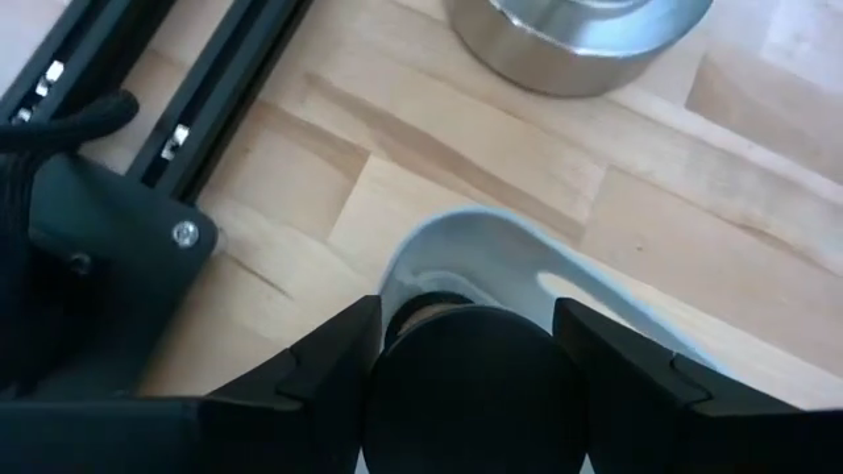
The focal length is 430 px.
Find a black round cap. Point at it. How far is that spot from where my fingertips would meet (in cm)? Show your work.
Where the fingertips would meet: at (465, 316), depth ~ 11.0 cm
Black round cap: at (476, 387), depth ~ 8.7 cm
Ahead = object depth - fingertip depth = 8.7 - 11.0 = -2.3 cm
Right of the fingertips ~ 0.0 cm
Down from the fingertips ~ 1.1 cm
Straight-line distance = sqrt(ahead**2 + right**2 + down**2) = sqrt((-2.3)**2 + 0.0**2 + 1.1**2) = 2.5 cm
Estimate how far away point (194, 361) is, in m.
0.181
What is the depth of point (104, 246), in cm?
15.9
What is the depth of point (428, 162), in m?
0.204
